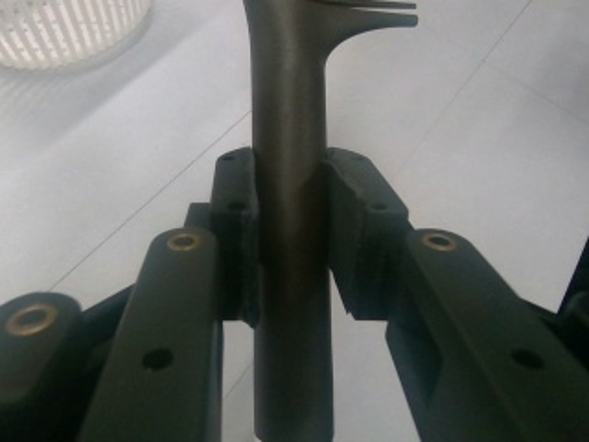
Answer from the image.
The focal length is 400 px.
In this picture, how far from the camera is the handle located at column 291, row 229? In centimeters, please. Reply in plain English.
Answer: The depth is 9.3 cm.
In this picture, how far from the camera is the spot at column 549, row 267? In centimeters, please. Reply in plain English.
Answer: The depth is 23.1 cm.
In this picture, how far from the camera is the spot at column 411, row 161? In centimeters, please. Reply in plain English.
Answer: The depth is 24.7 cm.
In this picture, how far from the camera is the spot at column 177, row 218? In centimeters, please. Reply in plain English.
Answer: The depth is 20.3 cm.
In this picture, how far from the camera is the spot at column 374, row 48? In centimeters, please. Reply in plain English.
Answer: The depth is 28.5 cm.
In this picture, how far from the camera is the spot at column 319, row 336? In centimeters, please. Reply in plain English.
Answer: The depth is 9.5 cm.
